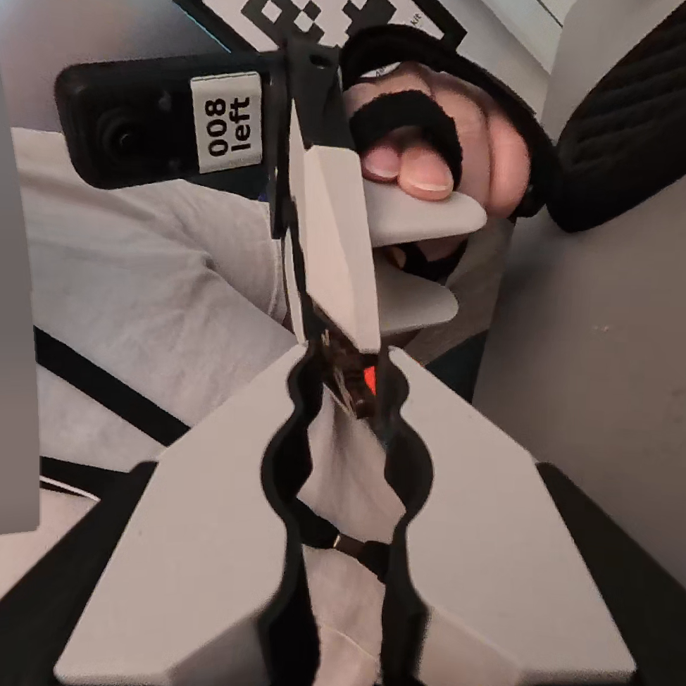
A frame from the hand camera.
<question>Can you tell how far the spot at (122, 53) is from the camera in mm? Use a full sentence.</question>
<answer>Measured from the camera, the spot at (122, 53) is 1590 mm away.</answer>
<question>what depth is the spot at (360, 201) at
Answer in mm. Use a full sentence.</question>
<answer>The range from the camera to the spot at (360, 201) is 159 mm.</answer>
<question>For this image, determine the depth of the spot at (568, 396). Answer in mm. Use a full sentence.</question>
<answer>The range from the camera to the spot at (568, 396) is 206 mm.</answer>
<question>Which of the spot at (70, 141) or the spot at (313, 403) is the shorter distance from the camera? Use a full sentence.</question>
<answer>In this photo, of the spot at (70, 141) and the spot at (313, 403), the one closer to the camera is the spot at (313, 403).</answer>
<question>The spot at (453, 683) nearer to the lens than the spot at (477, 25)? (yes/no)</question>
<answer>yes</answer>
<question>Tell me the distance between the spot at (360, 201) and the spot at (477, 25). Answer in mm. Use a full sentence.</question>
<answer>The spot at (360, 201) and the spot at (477, 25) sit about 2627 mm from each other.</answer>
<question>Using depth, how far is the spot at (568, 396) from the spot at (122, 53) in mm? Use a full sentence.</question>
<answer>In the real scene, the spot at (568, 396) and the spot at (122, 53) are separated by 1713 mm, point to point.</answer>
